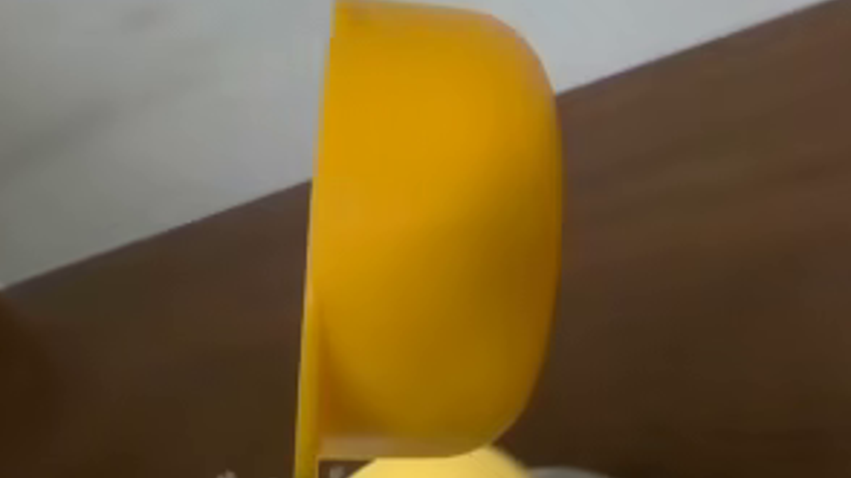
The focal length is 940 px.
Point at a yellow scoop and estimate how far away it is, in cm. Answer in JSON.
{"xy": [435, 192], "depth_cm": 9.3}
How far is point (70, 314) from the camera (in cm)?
85.4
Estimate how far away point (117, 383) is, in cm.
69.5
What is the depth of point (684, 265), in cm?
40.4
